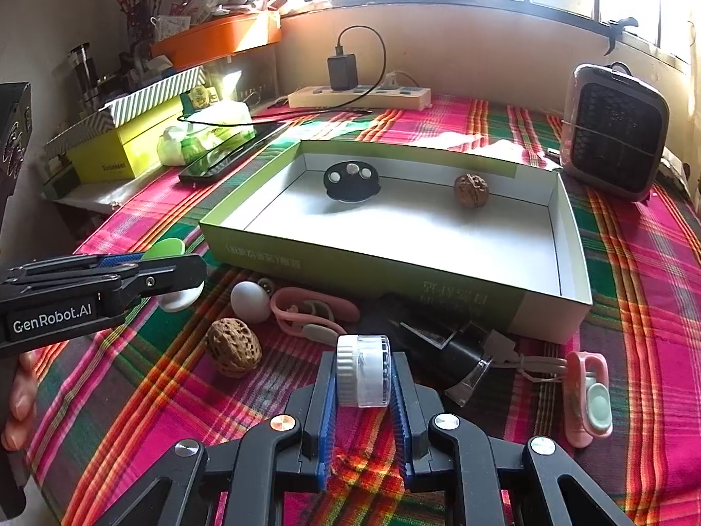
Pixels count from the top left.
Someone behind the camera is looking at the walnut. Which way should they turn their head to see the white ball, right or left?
Left
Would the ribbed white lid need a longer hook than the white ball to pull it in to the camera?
No
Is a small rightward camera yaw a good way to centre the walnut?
Yes
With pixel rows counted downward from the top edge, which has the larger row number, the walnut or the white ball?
The white ball
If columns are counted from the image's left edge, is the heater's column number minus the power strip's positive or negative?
Positive
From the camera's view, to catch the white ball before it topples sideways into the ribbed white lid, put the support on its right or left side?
Right
